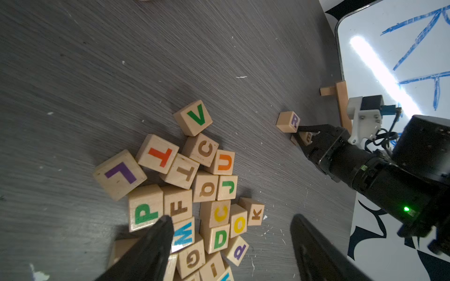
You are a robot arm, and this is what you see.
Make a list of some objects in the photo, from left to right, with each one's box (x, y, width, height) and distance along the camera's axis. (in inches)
1. wooden letter block: [93, 150, 54, 51]; 5.3 in
2. wooden letter block: [128, 184, 36, 48]; 5.8 in
3. wooden letter block: [136, 134, 43, 40]; 6.0 in
4. wooden letter block: [160, 153, 39, 36]; 6.6 in
5. wooden letter block: [162, 186, 30, 37]; 6.5 in
6. wooden letter block: [171, 216, 24, 37]; 6.7 in
7. wooden letter block: [173, 100, 40, 36]; 6.9 in
8. wooden letter block: [176, 233, 30, 45]; 6.9 in
9. wooden letter block: [181, 133, 38, 34]; 7.1 in
10. wooden letter block: [192, 171, 27, 32]; 7.3 in
11. wooden letter block: [199, 200, 32, 28]; 7.5 in
12. wooden letter block: [199, 252, 26, 29]; 7.6 in
13. wooden letter block: [200, 222, 30, 32]; 7.6 in
14. wooden letter block: [205, 149, 30, 26]; 7.8 in
15. wooden letter block: [217, 175, 21, 25]; 8.0 in
16. wooden letter block: [222, 236, 27, 30]; 8.4 in
17. wooden letter block: [229, 204, 19, 34]; 8.5 in
18. wooden letter block: [238, 197, 26, 29]; 9.2 in

